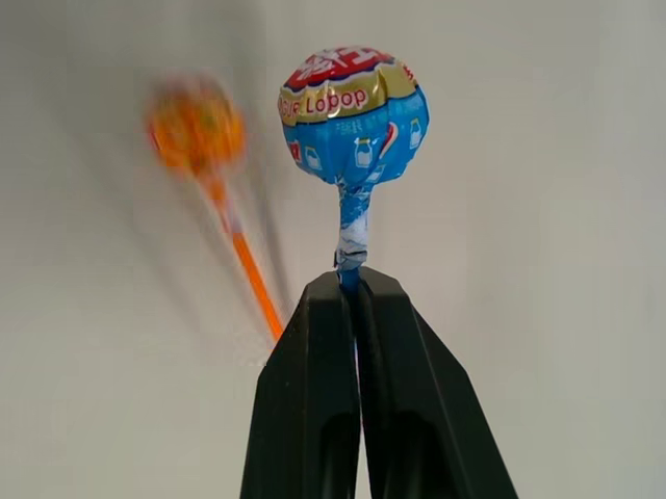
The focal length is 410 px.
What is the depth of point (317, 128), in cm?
8.6
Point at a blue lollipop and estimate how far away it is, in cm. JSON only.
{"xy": [354, 115], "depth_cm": 8.4}
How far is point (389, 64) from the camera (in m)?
0.088
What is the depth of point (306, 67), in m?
0.091
